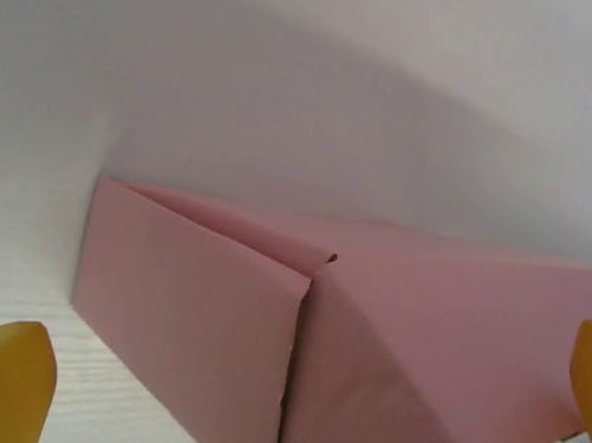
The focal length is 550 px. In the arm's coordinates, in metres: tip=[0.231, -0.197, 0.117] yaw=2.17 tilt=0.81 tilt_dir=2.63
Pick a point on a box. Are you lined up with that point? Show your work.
Box: pixel (426, 339)
Where the gripper would land if it went straight down: (320, 346)
Offset right in the picture: about 0.017 m
Offset up in the picture: about -0.002 m
Picture right, in the arm's axes = (cos(yaw), sin(yaw)) = (cos(2.17), sin(2.17)) = (-0.564, 0.826)
Picture up, in the arm's axes = (-sin(yaw), cos(yaw)) = (-0.826, -0.564)
Move = offset right * picture right + offset up * picture up = 0.017 * (-0.564, 0.826) + (-0.002) * (-0.826, -0.564) = (-0.008, 0.015) m
New position = tip + move = (0.231, -0.197) + (-0.008, 0.015) = (0.223, -0.182) m
Length of the move = sqrt((-0.008)^2 + 0.015^2) = 0.017 m
Lined up (within 0.02 m)? 0.017 < 0.02, so yes
